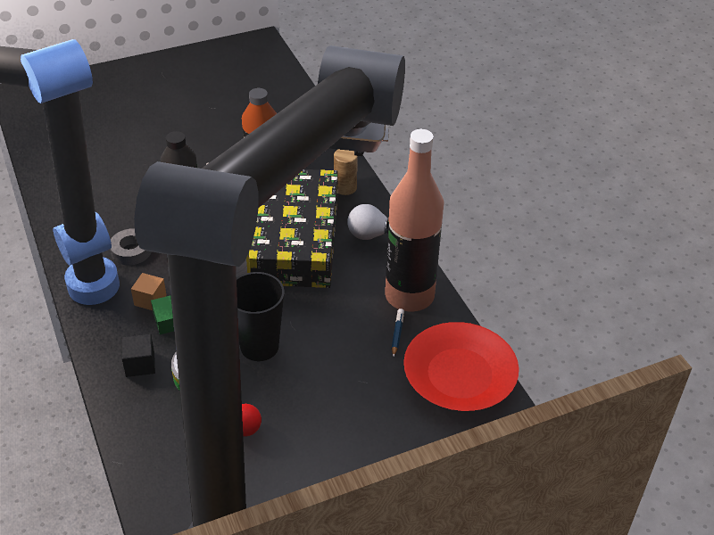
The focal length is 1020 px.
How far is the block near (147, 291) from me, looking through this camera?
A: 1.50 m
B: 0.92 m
A
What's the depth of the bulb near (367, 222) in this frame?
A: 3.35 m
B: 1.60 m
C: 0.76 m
B
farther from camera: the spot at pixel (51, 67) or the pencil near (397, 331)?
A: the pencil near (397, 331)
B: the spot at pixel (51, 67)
A
